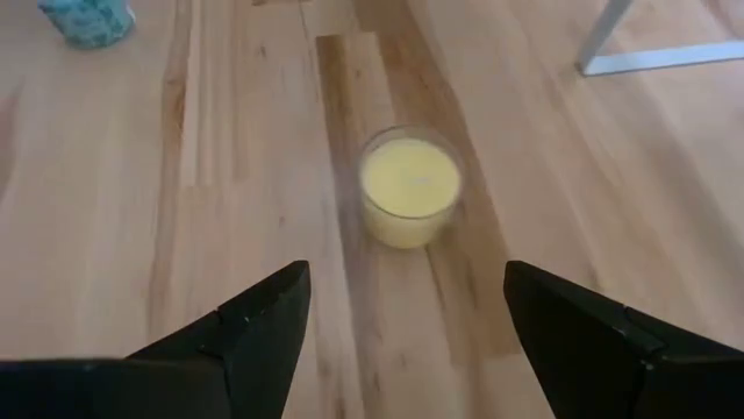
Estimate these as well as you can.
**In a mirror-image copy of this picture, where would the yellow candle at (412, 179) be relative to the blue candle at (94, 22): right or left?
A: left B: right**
A: left

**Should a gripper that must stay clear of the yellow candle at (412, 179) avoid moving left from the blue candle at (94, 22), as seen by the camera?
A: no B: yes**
A: no

